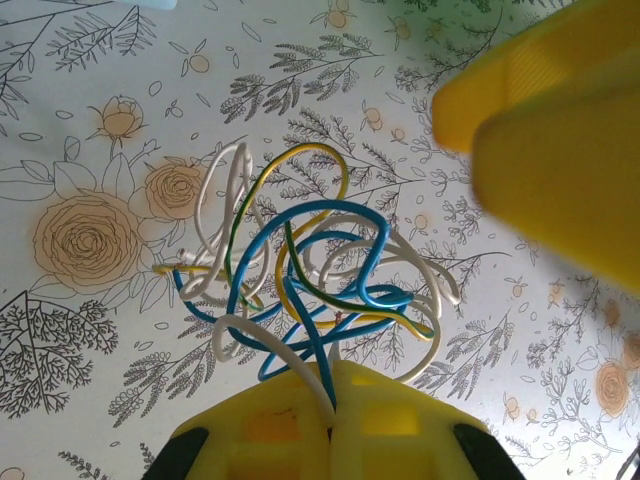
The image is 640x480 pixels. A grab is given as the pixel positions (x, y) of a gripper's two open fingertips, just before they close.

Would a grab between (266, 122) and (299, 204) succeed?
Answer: Yes

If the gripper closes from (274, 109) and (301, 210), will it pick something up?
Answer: Yes

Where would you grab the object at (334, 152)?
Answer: [[286, 127], [306, 182]]

